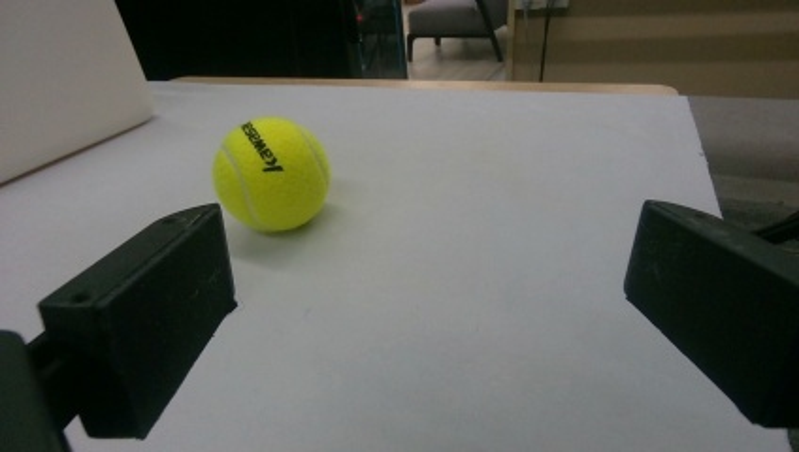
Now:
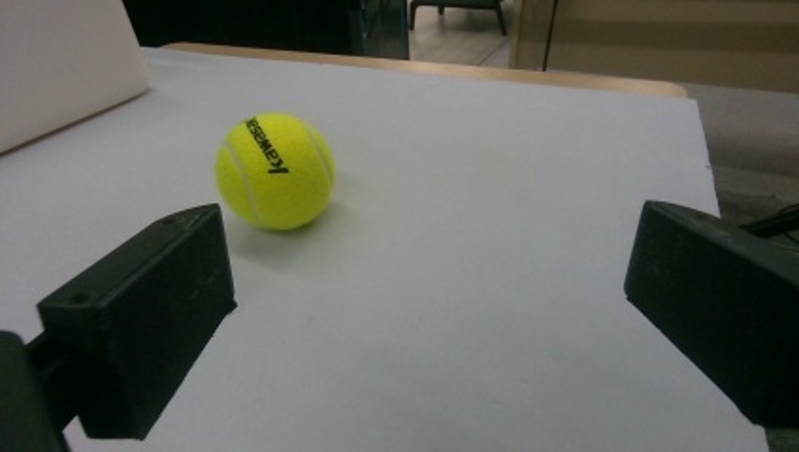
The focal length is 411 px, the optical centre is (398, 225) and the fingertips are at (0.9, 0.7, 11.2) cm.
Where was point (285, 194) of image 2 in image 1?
[280, 192]
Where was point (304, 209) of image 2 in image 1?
[300, 208]
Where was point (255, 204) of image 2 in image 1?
[251, 203]
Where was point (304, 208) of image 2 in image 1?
[300, 206]
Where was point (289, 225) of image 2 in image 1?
[286, 225]
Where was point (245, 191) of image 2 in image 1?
[241, 190]
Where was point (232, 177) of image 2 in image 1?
[229, 178]
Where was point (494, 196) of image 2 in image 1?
[490, 193]
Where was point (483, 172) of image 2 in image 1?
[479, 171]
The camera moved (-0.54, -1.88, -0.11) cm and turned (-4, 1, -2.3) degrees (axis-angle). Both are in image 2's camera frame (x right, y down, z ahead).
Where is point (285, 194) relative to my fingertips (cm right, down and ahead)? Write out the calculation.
Same point in image 1: (280, 192)
Lens distortion: small
Corrected for the turn = (280, 192) rotated by (4, -1, 2.3) degrees = (273, 158)
Shift in y = 158 − 194 = -36 px
Pixels from centre = 158 − 225 = -67 px
Depth = (focal length × move down − pixels from centre × move ahead) / shift = (411 × (-1.88) − (-67) × (-0.11)) / (-36) = (-772.68 − 7.37) / (-36) = -780.05 / (-36) = 21.7 cm
Right of the camera = (x − centre x) × depth / focal length = (285 − 398) × 21.7 / 411 = -6.0 cm
Down from the camera = (y − centre y) × depth / focal length = (194 − 225) × 21.7 / 411 = -1.6 cm
Offset = (right, down, depth) − fingertips = (-6.0, -1.6, 21.7) − (0.9, 0.7, 11.2) = (-6.9, -2.3, 10.5) cm
If I closed now, would that point be between the fingertips? no
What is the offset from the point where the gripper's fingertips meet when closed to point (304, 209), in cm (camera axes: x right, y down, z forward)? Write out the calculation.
Same point in image 1: (300, 208)
Lens distortion: small
Corrected for the turn = (300, 208) rotated by (4, -1, 2.3) degrees = (293, 175)
Shift in y = 175 − 209 = -34 px
Pixels from centre = 175 − 225 = -50 px
Depth = (focal length × move down − pixels from centre × move ahead) / shift = (411 × (-1.88) − (-50) × (-0.11)) / (-34) = (-772.68 − 5.5) / (-34) = -778.18 / (-34) = 22.9 cm
Right of the camera = (x − centre x) × depth / focal length = (304 − 398) × 22.9 / 411 = -5.2 cm
Down from the camera = (y − centre y) × depth / focal length = (209 − 225) × 22.9 / 411 = -0.9 cm
Offset = (right, down, depth) − fingertips = (-5.2, -0.9, 22.9) − (0.9, 0.7, 11.2) = (-6.1, -1.6, 11.7) cm
If I closed now, would that point be between the fingertips? no
